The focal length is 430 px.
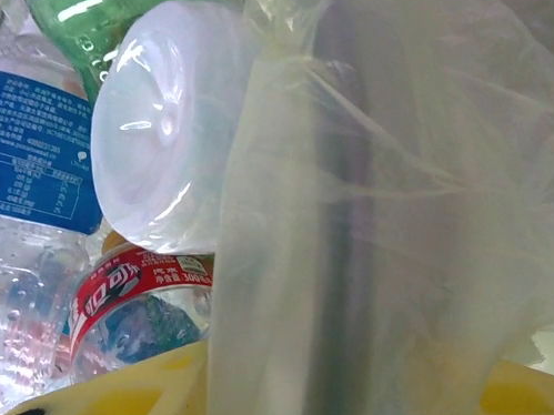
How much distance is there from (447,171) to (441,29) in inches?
5.00

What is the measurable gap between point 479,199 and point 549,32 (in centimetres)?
13.6

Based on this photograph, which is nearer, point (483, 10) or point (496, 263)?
point (496, 263)

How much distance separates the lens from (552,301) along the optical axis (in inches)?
10.39

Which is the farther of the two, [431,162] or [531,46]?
[531,46]

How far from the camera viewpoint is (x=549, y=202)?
268 millimetres

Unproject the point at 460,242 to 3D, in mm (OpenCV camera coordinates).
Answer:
(107, 21, 248)

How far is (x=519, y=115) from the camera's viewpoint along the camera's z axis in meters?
0.28

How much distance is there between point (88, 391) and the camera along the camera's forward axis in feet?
0.24

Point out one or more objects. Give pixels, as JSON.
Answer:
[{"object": "thin bag", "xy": [413, 143]}]

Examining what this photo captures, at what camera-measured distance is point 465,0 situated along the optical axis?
322 mm

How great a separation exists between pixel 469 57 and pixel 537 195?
0.11 metres

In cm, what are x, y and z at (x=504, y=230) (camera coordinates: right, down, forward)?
(14.4, 1.4, 26.4)

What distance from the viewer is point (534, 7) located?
29.3 centimetres

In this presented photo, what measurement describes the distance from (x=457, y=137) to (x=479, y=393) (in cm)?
23.9

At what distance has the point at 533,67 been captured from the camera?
0.29m

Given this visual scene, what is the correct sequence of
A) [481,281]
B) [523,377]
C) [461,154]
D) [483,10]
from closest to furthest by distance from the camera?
[523,377] → [481,281] → [461,154] → [483,10]

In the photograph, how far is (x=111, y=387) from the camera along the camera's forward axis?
74 mm
